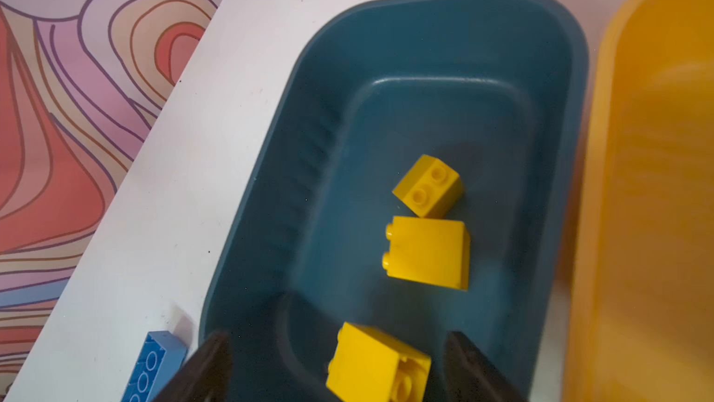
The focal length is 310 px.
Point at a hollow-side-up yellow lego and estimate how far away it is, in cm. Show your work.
Pixel: (379, 372)
Opposite edges: (328, 365), (423, 394)
Apparent size = √((423 − 328)² + (394 − 365)²) = 99 px
Actual size ≈ 5.0 cm
Distance from the camera = focal length × actual size ÷ apparent size = 310 × 5.0 ÷ 99 = 15.7 cm
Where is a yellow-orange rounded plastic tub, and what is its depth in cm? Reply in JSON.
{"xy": [679, 376], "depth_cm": 13.1}
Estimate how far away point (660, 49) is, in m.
0.154
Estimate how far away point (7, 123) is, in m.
0.367
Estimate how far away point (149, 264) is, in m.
0.336
